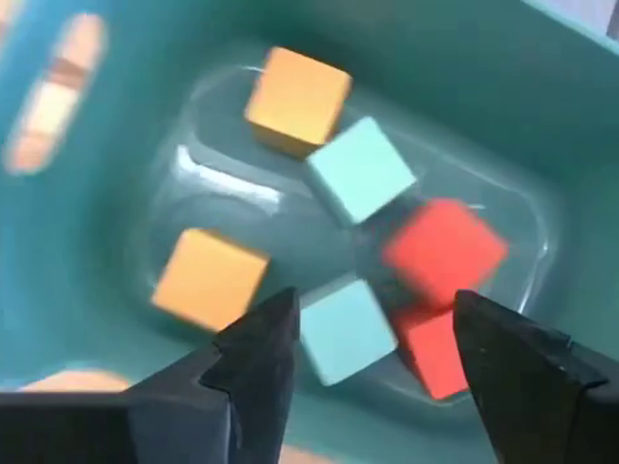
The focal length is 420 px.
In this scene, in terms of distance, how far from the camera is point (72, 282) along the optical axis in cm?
14.7

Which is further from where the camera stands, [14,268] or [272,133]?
[272,133]

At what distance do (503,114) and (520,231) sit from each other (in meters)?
0.06

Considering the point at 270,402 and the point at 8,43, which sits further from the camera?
the point at 8,43

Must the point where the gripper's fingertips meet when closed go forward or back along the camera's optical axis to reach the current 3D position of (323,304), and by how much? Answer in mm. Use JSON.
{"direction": "forward", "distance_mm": 36}

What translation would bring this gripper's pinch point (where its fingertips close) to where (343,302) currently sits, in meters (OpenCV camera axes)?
(-0.006, 0.005, 0.036)

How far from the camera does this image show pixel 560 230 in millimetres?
174

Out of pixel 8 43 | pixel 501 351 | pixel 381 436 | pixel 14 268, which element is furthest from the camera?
pixel 381 436

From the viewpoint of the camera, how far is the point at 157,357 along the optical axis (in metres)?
0.15

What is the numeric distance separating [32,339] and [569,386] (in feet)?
0.44

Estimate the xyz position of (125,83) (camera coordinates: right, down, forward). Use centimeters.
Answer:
(-6.1, -5.0, 14.4)

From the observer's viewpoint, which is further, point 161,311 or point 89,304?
point 161,311

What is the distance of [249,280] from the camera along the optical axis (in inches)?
5.80

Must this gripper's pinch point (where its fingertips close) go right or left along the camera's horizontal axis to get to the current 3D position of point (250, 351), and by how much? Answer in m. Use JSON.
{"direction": "left", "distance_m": 0.028}

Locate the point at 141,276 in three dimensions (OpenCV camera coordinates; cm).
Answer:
(-6.9, 1.8, 17.7)

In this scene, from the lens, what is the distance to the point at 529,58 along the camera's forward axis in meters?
0.12

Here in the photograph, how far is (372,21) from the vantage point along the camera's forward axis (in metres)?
0.14

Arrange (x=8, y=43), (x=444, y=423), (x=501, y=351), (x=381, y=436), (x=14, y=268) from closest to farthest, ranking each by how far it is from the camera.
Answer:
(x=501, y=351) < (x=8, y=43) < (x=14, y=268) < (x=381, y=436) < (x=444, y=423)

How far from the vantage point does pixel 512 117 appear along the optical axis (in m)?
0.15

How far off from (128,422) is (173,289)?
117 mm

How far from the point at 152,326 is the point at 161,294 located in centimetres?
2.8

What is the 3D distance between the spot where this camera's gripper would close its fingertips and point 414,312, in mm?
60

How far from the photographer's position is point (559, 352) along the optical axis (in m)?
0.07

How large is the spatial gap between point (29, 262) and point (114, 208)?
44 mm

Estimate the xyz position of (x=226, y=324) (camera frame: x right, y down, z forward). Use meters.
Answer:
(-0.029, 0.032, 0.146)

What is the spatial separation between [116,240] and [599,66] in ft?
0.58

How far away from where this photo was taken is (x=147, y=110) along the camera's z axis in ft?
0.55
